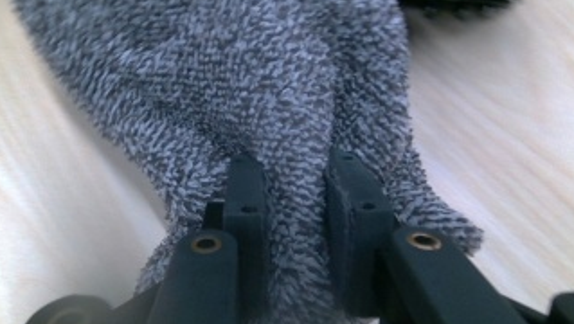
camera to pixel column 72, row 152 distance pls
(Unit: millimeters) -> ~128 millimeters.
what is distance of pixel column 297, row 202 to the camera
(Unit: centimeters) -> ~8.5 centimeters.
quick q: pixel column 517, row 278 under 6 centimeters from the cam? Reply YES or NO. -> NO.
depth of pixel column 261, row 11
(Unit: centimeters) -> ~8.8 centimeters.
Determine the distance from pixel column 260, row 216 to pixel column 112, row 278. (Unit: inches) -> ~2.8 inches.
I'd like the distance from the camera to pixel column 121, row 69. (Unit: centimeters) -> ~9.1 centimeters.
